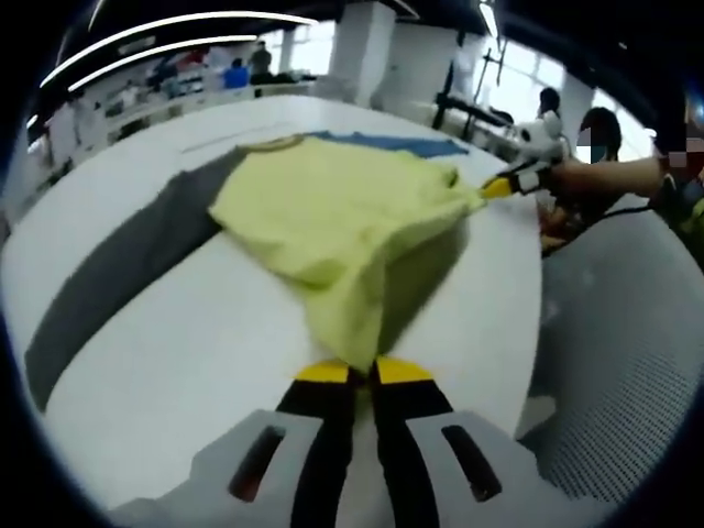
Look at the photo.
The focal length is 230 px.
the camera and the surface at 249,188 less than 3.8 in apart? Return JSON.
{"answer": false}
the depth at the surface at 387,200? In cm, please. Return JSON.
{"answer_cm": 24.8}
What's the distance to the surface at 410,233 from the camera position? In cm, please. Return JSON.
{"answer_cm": 16.3}
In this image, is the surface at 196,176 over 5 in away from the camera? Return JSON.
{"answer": true}
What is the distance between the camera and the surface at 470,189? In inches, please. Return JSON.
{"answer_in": 13.1}
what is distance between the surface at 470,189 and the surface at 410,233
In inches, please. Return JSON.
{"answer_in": 9.4}
